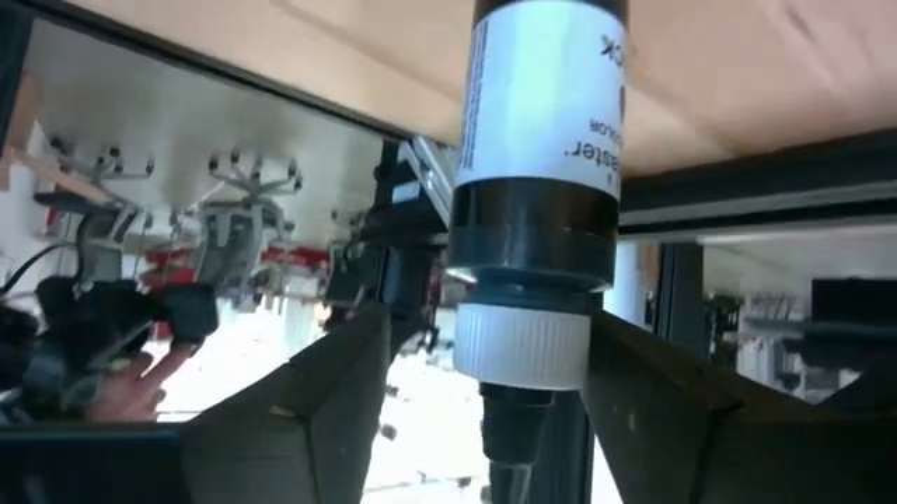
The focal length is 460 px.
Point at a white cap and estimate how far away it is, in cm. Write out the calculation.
Pixel: (522, 347)
Edge pixels: (517, 387), (525, 310)
Size in pixels = sqrt((525 - 517)^2 + (387 - 310)^2) = 77 px
Real size ≈ 1.4 cm
Depth = focal length * real size / size in pixels = 460 * 1.4 / 77 = 8.4 cm
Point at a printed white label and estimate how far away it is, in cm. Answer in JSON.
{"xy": [547, 76], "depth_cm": 8.7}
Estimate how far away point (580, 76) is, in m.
0.087
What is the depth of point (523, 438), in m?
0.085
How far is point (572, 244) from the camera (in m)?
0.083
